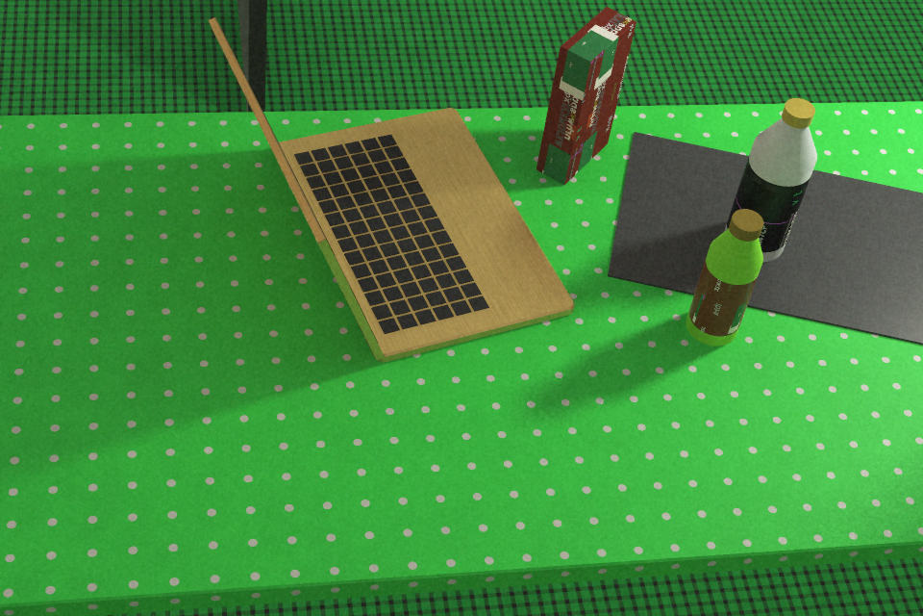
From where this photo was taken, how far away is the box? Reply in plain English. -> About 5.3 feet.
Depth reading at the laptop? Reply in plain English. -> Around 5.3 feet.
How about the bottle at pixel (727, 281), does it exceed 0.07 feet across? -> yep
